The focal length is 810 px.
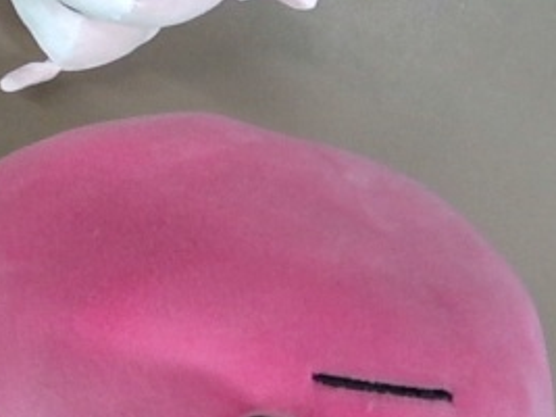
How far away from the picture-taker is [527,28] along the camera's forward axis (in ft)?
1.966

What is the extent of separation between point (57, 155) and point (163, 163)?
26mm

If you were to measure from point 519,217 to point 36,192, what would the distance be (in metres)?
0.529

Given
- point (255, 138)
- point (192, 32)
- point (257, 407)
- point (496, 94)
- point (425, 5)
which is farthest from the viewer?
point (496, 94)

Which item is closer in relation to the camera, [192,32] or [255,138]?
[255,138]

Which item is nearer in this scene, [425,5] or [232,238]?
[232,238]

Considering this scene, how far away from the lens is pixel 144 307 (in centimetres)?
16.9

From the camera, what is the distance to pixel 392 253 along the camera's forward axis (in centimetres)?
18.7

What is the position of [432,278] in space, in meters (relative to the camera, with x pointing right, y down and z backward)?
(0.036, 0.016, -0.187)

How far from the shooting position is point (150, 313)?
16.9cm

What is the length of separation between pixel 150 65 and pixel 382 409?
385 millimetres

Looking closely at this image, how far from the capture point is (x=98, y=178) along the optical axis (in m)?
0.192

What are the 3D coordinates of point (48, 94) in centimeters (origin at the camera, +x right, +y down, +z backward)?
(-13.6, -6.6, -49.9)

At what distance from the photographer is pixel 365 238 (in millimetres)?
187

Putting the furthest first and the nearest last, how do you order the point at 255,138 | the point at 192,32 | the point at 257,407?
1. the point at 192,32
2. the point at 255,138
3. the point at 257,407

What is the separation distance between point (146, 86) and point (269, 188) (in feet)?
1.123

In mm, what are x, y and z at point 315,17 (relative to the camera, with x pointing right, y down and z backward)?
(25, -122, -541)

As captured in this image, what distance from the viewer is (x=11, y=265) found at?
18.1cm

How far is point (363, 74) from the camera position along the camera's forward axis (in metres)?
0.565

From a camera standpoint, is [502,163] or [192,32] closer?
[192,32]

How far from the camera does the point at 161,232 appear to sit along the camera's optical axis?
0.588 ft

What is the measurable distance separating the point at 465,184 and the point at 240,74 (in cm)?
20.3

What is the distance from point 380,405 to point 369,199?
55 mm
